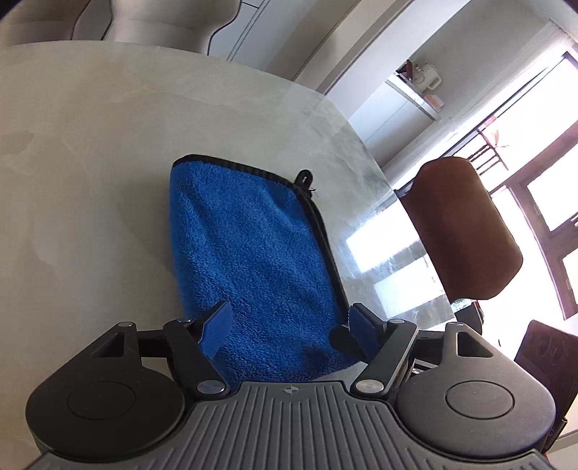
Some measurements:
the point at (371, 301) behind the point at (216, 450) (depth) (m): 0.23
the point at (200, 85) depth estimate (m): 0.30
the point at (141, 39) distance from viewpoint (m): 0.60
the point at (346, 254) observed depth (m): 0.29
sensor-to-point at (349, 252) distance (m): 0.29
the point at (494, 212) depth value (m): 0.66
